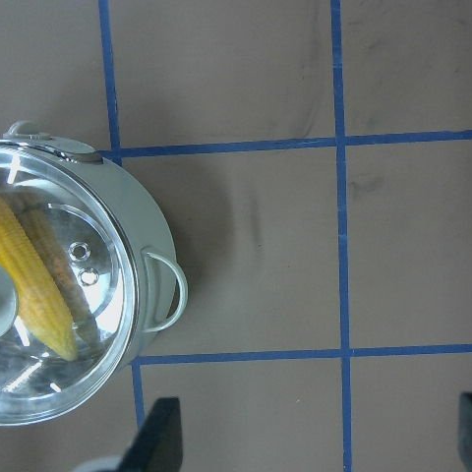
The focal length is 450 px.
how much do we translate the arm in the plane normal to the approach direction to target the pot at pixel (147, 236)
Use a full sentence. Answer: Pointing the fingers straight at the pot at pixel (147, 236) calls for a shift of 13.4 centimeters to the left and 3.5 centimeters up.
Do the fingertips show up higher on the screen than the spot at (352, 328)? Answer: No.
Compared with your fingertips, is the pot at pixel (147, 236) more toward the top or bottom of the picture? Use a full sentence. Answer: The pot at pixel (147, 236) is closer to the top edge than the fingertips.
